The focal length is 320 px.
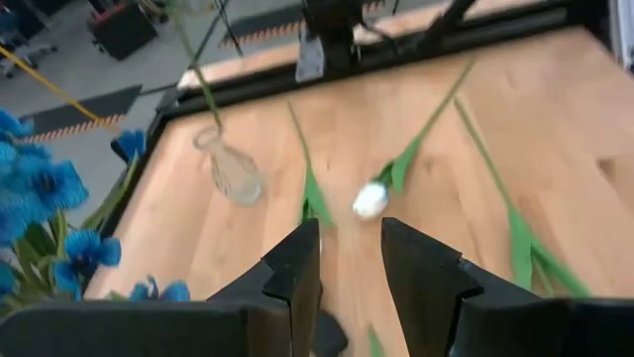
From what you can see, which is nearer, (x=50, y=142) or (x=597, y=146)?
(x=597, y=146)

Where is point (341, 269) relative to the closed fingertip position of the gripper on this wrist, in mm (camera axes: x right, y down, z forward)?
(13, 76, 238)

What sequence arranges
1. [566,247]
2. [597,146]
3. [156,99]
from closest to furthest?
[566,247] < [597,146] < [156,99]

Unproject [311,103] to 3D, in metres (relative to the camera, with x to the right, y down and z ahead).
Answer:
(-0.014, -0.135, 0.557)

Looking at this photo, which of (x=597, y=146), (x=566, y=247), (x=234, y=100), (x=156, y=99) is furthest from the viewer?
(x=156, y=99)

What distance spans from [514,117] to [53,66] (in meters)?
5.16

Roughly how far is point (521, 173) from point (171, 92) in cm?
67.5

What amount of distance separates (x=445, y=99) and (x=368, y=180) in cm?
18.1

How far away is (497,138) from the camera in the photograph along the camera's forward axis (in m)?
0.40

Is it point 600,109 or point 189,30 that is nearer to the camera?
point 600,109

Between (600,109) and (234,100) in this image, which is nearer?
(600,109)

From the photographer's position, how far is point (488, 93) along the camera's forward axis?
1.488 ft

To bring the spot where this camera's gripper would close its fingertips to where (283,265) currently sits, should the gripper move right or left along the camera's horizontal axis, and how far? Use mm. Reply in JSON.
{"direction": "left", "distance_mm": 18}

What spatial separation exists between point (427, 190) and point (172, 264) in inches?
13.22

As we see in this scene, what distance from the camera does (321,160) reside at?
46.1cm

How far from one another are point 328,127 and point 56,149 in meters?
3.03

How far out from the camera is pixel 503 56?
1.631 feet

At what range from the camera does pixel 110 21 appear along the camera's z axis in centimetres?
323.1

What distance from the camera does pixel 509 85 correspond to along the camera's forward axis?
453mm

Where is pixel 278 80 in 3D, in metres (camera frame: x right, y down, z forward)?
(-0.078, -0.192, 0.612)

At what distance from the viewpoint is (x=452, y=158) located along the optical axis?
1.311 feet

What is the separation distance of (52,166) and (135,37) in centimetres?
405.8

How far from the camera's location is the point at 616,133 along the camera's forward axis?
0.36m

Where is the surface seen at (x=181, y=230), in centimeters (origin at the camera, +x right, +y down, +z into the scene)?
(-19.4, 6.9, 45.0)

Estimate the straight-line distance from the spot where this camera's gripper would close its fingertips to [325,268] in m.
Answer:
0.26

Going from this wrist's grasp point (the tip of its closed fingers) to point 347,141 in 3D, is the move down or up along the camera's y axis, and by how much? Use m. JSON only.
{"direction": "up", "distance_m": 0.078}

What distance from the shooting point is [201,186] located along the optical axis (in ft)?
1.63
